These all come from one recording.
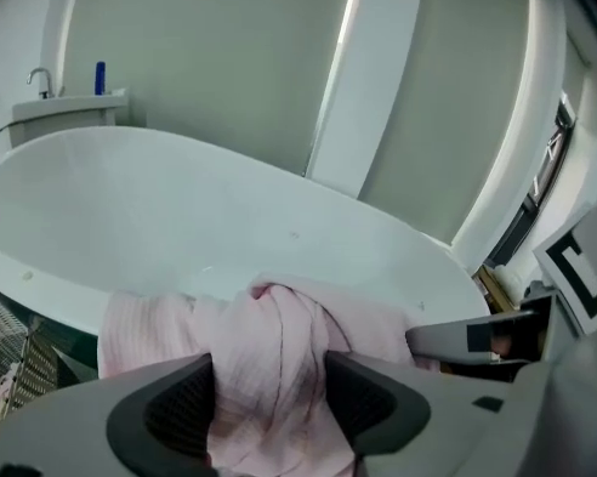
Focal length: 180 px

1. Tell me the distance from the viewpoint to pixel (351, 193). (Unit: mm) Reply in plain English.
Approximately 736 mm.
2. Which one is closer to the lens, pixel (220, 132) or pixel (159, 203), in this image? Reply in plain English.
Pixel (159, 203) is in front.
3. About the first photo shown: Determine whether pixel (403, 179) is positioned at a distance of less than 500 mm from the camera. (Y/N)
N.
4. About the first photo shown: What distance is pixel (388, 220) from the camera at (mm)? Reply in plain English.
Looks like 756 mm.
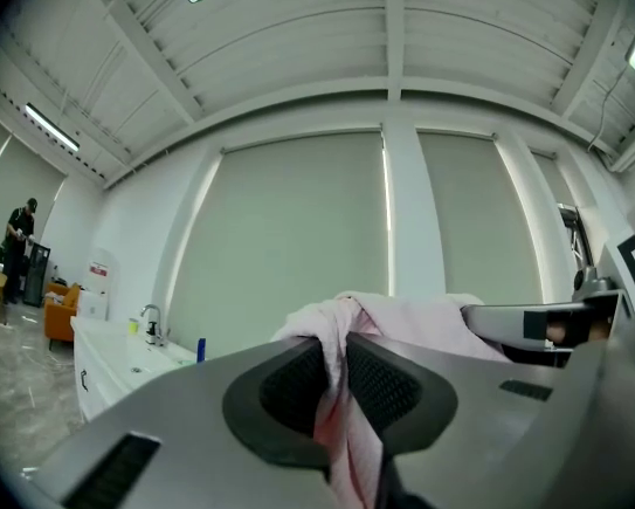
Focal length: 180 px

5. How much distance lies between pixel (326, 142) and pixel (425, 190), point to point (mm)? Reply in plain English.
Around 893 mm.
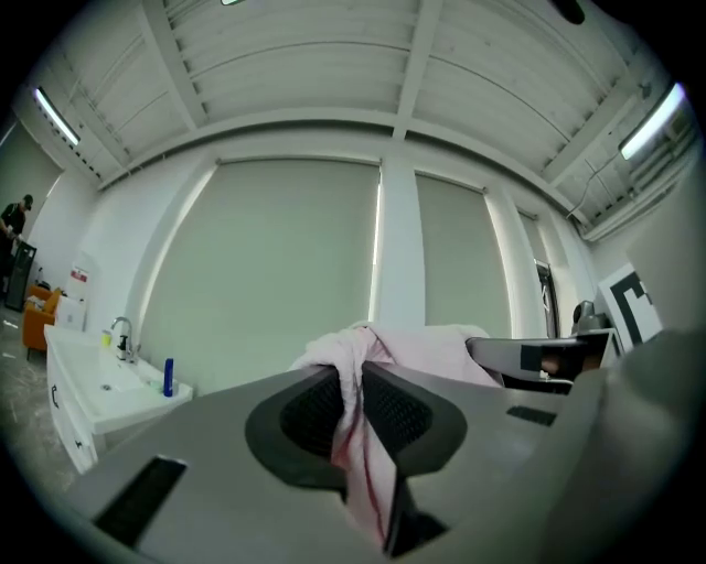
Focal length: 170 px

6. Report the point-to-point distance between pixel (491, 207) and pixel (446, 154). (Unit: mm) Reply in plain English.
I'd say 599 mm.
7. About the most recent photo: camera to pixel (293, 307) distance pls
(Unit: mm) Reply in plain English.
Somewhere near 823 mm.
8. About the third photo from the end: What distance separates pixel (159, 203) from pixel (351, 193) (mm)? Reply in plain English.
Looks like 718 mm.
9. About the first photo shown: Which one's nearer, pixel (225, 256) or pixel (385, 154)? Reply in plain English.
It looks like pixel (225, 256) is nearer.
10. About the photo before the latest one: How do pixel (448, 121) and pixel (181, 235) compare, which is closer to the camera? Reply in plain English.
Should be pixel (448, 121).
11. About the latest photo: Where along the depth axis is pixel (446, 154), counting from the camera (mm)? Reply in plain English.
1076 mm from the camera.
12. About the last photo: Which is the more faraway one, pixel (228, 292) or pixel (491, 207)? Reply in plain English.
Pixel (491, 207) is the more distant one.
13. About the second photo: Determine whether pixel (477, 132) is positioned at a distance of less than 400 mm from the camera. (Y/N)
N.
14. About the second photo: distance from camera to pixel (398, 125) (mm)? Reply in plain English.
The camera is 994 mm from pixel (398, 125).
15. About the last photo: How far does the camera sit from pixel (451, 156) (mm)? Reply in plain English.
About 1073 mm.
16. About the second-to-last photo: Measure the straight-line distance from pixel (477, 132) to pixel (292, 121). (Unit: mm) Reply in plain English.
Straight line: 1559 mm.
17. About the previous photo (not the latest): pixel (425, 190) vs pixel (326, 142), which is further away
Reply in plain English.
The farther one is pixel (326, 142).
